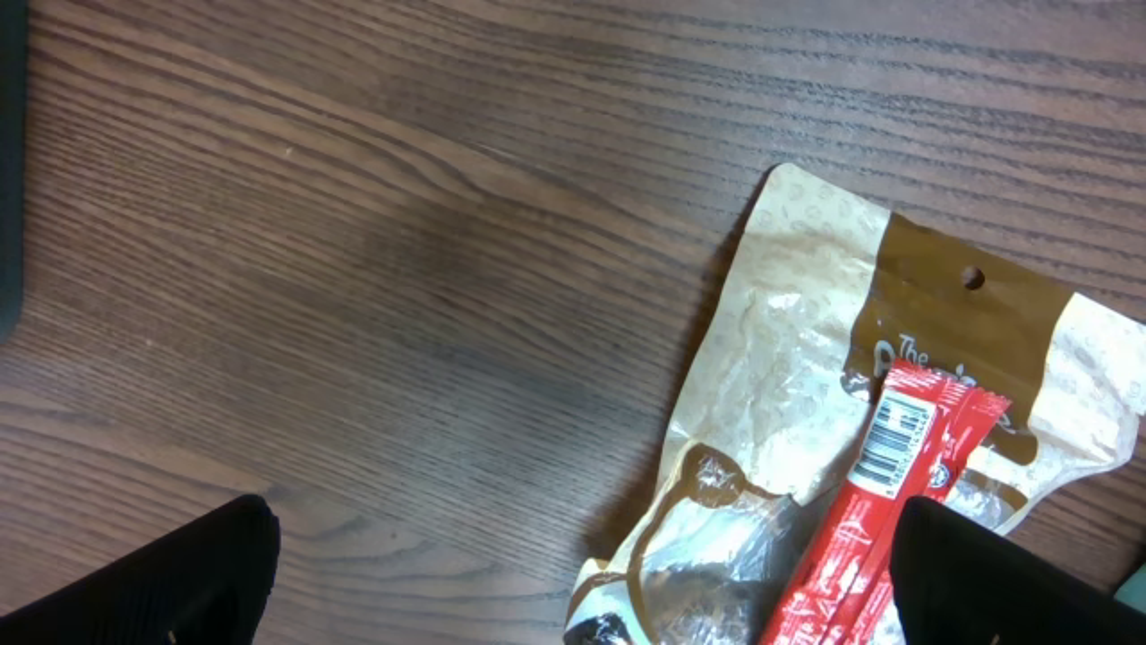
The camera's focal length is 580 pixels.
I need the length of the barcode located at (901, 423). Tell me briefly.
Probably 0.032 metres.
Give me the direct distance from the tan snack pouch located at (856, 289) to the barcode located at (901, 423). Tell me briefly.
About 0.046 metres apart.
